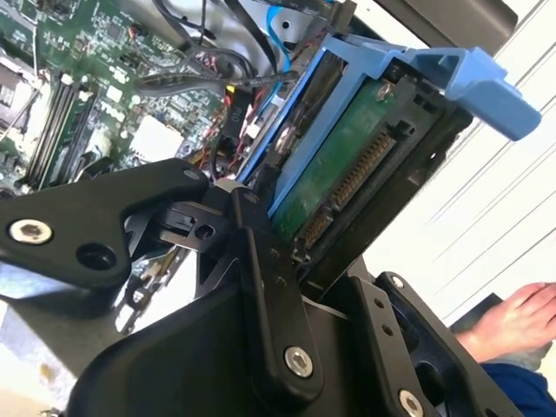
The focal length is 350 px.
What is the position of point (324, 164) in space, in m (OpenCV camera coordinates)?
(0.016, -0.014, 0.115)

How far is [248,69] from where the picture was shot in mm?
328

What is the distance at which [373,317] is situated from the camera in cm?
9.3

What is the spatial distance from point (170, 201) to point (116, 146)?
31.1 cm

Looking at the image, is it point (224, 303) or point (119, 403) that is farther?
point (224, 303)

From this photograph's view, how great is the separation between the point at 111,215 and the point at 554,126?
427 mm

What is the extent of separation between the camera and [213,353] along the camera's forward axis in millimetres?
67

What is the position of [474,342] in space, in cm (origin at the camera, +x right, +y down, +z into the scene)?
(37.2, 25.5, 63.9)

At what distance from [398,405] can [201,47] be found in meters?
0.322

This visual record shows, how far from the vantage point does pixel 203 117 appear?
349mm

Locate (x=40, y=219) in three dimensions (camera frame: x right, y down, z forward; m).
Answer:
(-0.048, 0.002, 0.069)

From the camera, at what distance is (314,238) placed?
10.9 centimetres

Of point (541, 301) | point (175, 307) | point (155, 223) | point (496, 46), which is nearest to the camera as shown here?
point (155, 223)

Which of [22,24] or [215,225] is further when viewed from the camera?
[22,24]

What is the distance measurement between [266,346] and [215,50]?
303 millimetres

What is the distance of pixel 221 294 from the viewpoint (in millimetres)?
81

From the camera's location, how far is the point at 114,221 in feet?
0.260

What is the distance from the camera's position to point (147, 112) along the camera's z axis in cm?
35.1

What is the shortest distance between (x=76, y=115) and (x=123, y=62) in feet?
0.240

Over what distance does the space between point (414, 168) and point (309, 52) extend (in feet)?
0.557

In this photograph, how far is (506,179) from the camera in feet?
1.232

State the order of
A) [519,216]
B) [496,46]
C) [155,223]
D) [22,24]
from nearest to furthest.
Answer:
[155,223], [496,46], [22,24], [519,216]

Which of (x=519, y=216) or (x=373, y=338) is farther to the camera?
(x=519, y=216)
